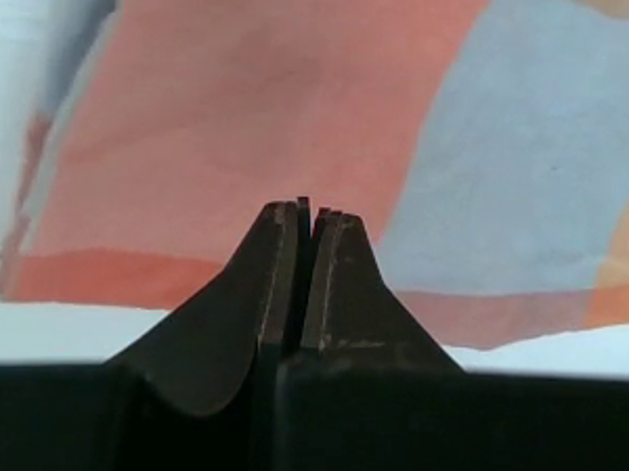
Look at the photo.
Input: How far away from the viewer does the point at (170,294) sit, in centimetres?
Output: 25.4 centimetres
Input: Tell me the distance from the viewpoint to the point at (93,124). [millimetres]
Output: 200 millimetres
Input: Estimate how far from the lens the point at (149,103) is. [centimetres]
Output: 20.2 centimetres
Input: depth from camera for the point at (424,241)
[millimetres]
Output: 278 millimetres
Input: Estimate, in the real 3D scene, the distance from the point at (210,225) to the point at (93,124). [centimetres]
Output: 5.2 centimetres
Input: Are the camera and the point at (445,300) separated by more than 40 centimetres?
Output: no
